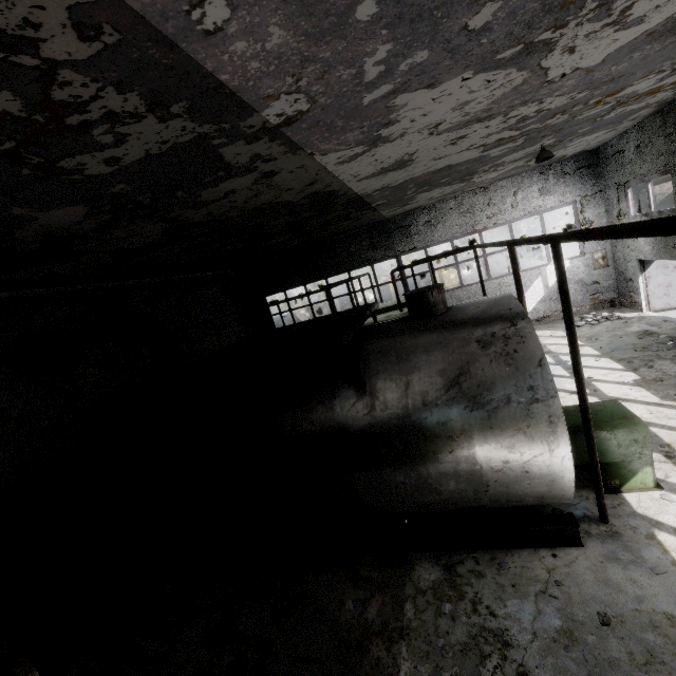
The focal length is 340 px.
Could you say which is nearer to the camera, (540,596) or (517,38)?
(517,38)

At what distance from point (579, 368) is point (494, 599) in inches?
135

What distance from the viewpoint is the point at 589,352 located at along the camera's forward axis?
453 inches

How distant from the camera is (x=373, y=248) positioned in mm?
17469

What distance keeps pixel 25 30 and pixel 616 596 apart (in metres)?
7.95

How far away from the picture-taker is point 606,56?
5324 mm

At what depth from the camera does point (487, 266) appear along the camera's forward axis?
16375 millimetres

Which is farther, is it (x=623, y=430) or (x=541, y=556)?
(x=623, y=430)

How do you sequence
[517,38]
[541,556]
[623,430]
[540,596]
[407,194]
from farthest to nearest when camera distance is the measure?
[407,194]
[623,430]
[541,556]
[540,596]
[517,38]

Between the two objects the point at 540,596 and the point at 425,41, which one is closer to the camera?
the point at 425,41

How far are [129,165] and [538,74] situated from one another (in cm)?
612

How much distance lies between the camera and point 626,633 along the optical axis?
389cm

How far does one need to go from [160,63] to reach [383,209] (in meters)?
11.8

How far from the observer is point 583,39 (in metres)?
4.55

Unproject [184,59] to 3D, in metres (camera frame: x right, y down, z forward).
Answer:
(-1.29, -2.34, 2.85)

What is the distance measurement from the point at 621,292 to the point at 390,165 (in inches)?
535

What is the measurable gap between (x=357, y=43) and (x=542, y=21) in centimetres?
233

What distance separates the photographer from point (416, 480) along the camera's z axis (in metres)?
5.09

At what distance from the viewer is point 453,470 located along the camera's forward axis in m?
4.90

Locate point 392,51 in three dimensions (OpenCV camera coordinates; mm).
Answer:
(575, -3033, 3574)

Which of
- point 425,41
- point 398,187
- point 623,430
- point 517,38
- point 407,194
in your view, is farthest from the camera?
point 407,194

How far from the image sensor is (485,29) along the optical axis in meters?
3.67

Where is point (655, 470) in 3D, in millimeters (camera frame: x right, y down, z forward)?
(5620, 2347, 5984)
